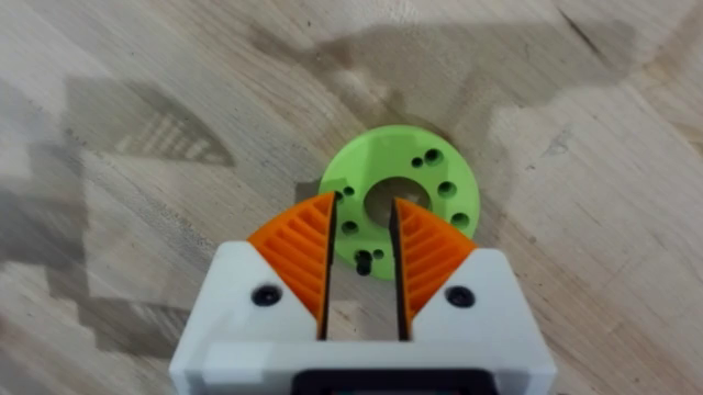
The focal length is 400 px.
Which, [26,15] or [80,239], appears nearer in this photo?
[26,15]

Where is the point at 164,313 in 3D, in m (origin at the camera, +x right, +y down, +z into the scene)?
(-0.131, 0.083, 0.273)

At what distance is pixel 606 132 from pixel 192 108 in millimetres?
234

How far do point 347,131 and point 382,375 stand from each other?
153mm

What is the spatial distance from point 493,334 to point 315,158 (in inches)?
5.88

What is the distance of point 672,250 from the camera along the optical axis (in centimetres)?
23.7

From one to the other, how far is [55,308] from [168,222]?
0.368 feet

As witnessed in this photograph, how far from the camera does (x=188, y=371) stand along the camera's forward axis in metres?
0.104

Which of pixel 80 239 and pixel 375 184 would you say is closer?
pixel 375 184

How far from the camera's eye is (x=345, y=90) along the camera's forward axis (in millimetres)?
225

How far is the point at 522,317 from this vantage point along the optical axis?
12.0cm

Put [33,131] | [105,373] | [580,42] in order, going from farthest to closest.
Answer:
[105,373] → [33,131] → [580,42]

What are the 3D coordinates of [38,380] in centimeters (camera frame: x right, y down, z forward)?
(-23.5, 14.0, 29.7)

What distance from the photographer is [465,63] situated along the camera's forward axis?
0.710 ft

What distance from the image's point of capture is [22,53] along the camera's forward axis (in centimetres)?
23.2

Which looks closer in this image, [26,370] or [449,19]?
[449,19]

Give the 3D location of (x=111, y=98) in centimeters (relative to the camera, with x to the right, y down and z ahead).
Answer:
(-14.3, -5.5, 23.5)

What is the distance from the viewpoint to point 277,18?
21.7cm

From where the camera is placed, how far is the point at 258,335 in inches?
4.48

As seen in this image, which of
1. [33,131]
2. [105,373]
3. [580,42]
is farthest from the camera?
[105,373]

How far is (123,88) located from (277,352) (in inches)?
7.82

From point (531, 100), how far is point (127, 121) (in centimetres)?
23.2

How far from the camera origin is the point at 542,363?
0.107 m
